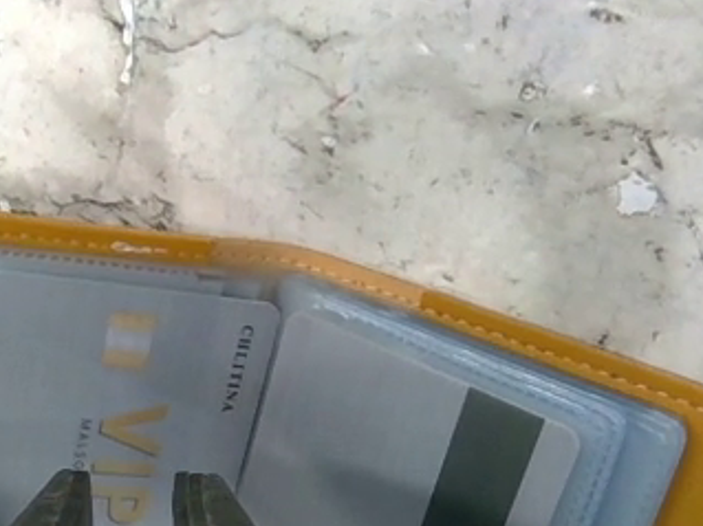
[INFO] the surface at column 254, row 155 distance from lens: 18.4 cm
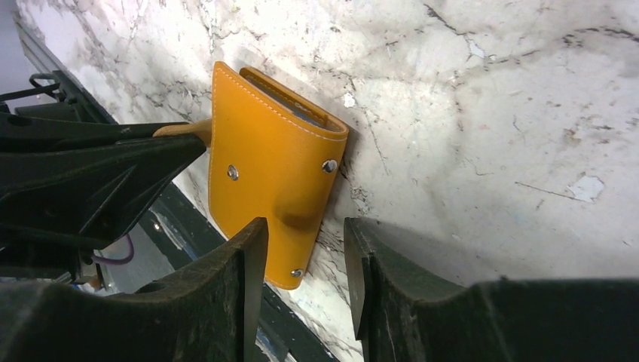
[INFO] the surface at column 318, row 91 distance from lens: 14.1 cm
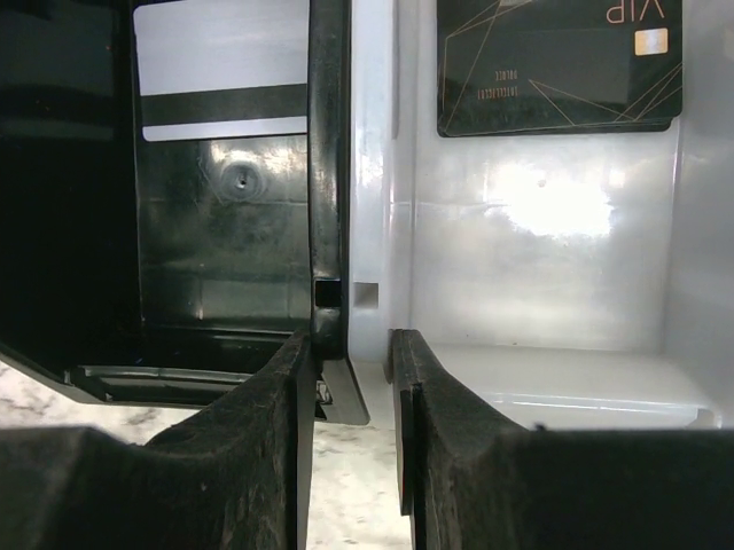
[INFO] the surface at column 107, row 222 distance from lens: 20.3 cm
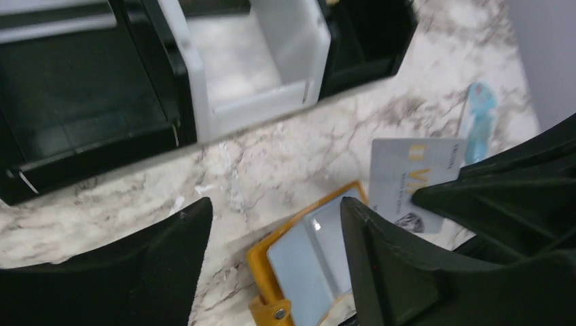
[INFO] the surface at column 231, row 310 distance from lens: 25.8 cm
